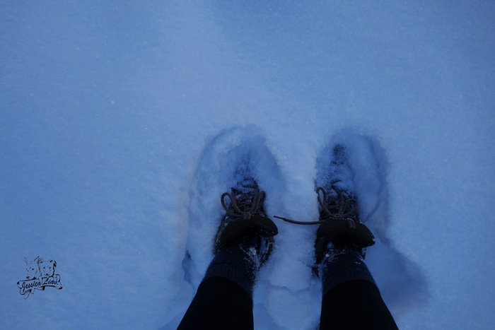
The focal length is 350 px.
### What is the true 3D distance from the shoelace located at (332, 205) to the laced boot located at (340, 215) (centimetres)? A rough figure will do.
Around 3 cm.

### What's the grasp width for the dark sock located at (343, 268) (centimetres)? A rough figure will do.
Around 8 cm.

